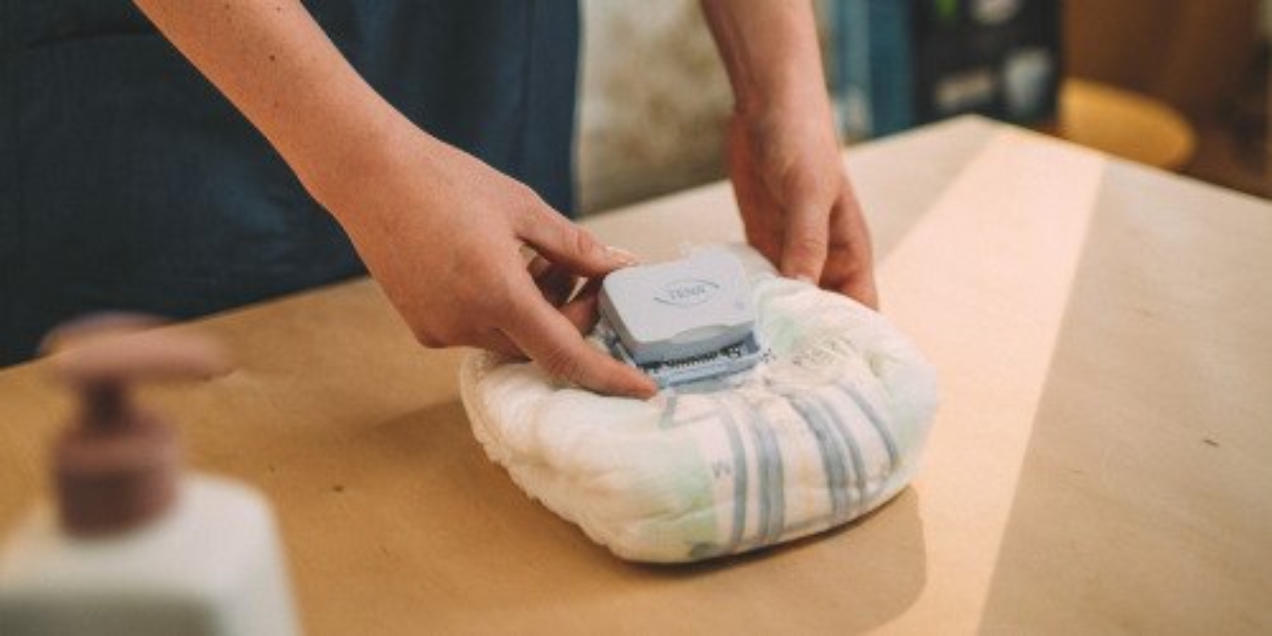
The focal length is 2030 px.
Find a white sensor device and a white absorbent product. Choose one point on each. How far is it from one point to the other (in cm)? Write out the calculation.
White sensor device: at (683, 319), depth ≈ 94.0 cm
White absorbent product: at (721, 431), depth ≈ 88.7 cm
Offset across the image ≈ 5.1 cm
Depth offset = 94.0 - 88.7 = 5.3 cm
Straight-line distance = sqrt(offset across the image^2 + depth offset^2) = sqrt(5.1^2 + 5.3^2) = 7.4 cm
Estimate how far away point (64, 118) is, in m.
1.124
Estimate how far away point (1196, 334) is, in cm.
109.2
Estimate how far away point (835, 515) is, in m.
0.911
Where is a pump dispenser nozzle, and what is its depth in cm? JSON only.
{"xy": [115, 428], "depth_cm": 63.2}
